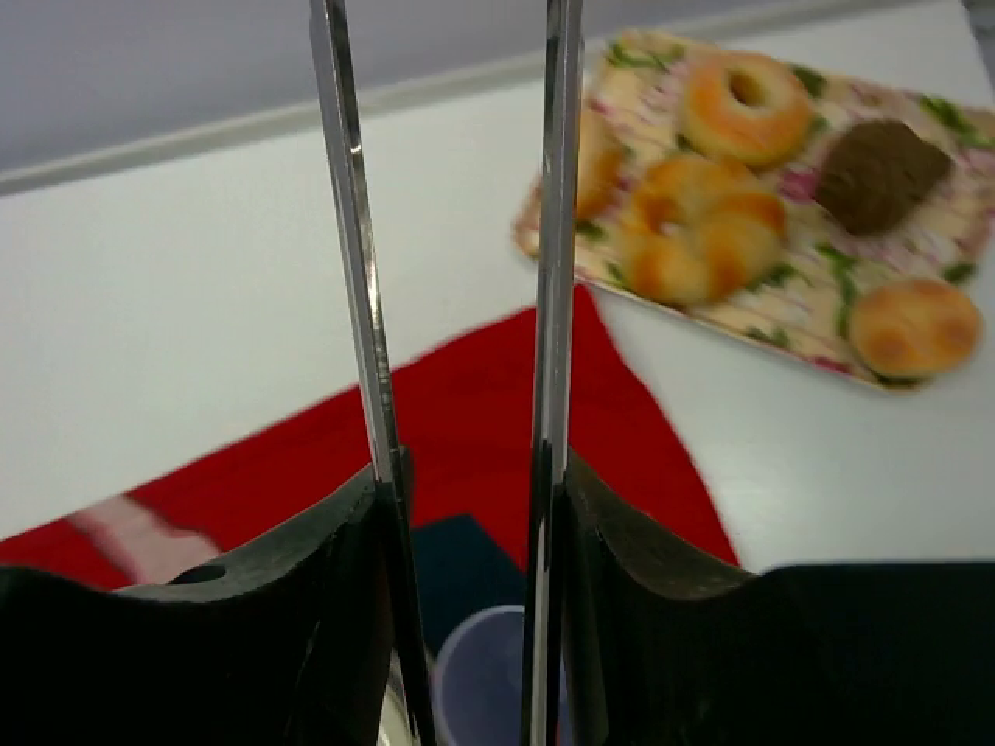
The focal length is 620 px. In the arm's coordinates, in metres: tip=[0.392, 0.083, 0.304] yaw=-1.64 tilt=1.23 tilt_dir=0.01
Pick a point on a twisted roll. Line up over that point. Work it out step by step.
Twisted roll: at (700, 233)
Spot straight below the gripper: (587, 546)
Error right in the picture ≈ 0.087 m
Error up in the picture ≈ 0.188 m
Picture right, in the arm's axes = (cos(yaw), sin(yaw)) = (cos(-1.64), sin(-1.64)) = (-0.069, -0.998)
Picture up, in the arm's axes = (-sin(yaw), cos(yaw)) = (0.998, -0.069)
Move = error right × picture right + error up × picture up = 0.087 × (-0.069, -0.998) + 0.188 × (0.998, -0.069) = (0.182, -0.100) m
New position = tip + move = (0.392, 0.083) + (0.182, -0.100) = (0.574, -0.017) m
Distance to move = √(0.182² + (-0.100)²) = 0.208 m
Lined up before the move (within 0.02 m)? 0.208 ≥ 0.02, so no
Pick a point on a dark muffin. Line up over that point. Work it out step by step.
Dark muffin: at (879, 174)
Spot straight below the gripper: (587, 546)
Error right in the picture ≈ 0.199 m
Error up in the picture ≈ 0.214 m
Picture right, in the arm's axes = (cos(yaw), sin(yaw)) = (cos(-1.64), sin(-1.64)) = (-0.069, -0.998)
Picture up, in the arm's axes = (-sin(yaw), cos(yaw)) = (0.998, -0.069)
Move = error right × picture right + error up × picture up = 0.199 × (-0.069, -0.998) + 0.214 × (0.998, -0.069) = (0.200, -0.213) m
New position = tip + move = (0.392, 0.083) + (0.200, -0.213) = (0.592, -0.130) m
Distance to move = √(0.200² + (-0.213)²) = 0.292 m
Lined up before the move (within 0.02 m)? 0.292 ≥ 0.02, so no
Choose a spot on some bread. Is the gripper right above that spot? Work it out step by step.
Bread: at (914, 327)
Spot straight below the gripper: (587, 546)
Error right in the picture ≈ 0.200 m
Error up in the picture ≈ 0.113 m
Picture right, in the arm's axes = (cos(yaw), sin(yaw)) = (cos(-1.64), sin(-1.64)) = (-0.069, -0.998)
Picture up, in the arm's axes = (-sin(yaw), cos(yaw)) = (0.998, -0.069)
Move = error right × picture right + error up × picture up = 0.200 × (-0.069, -0.998) + 0.113 × (0.998, -0.069) = (0.099, -0.207) m
New position = tip + move = (0.392, 0.083) + (0.099, -0.207) = (0.491, -0.124) m
Distance to move = √(0.099² + (-0.207)²) = 0.229 m
Lined up (within 0.02 m)? 0.229 ≥ 0.02, so no
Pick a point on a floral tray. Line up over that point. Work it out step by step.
Floral tray: at (949, 142)
Spot straight below the gripper: (587, 546)
Error right in the picture ≈ 0.263 m
Error up in the picture ≈ 0.258 m
Picture right, in the arm's axes = (cos(yaw), sin(yaw)) = (cos(-1.64), sin(-1.64)) = (-0.069, -0.998)
Picture up, in the arm's axes = (-sin(yaw), cos(yaw)) = (0.998, -0.069)
Move = error right × picture right + error up × picture up = 0.263 × (-0.069, -0.998) + 0.258 × (0.998, -0.069) = (0.239, -0.280) m
New position = tip + move = (0.392, 0.083) + (0.239, -0.280) = (0.631, -0.197) m
Distance to move = √(0.239² + (-0.280)²) = 0.368 m
Lined up before the move (within 0.02 m)? 0.368 ≥ 0.02, so no
